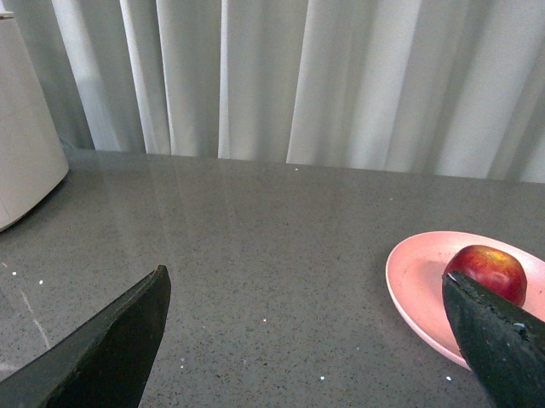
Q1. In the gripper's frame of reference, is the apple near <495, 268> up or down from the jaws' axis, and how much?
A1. 6.5 inches down

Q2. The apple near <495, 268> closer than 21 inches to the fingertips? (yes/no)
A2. Yes

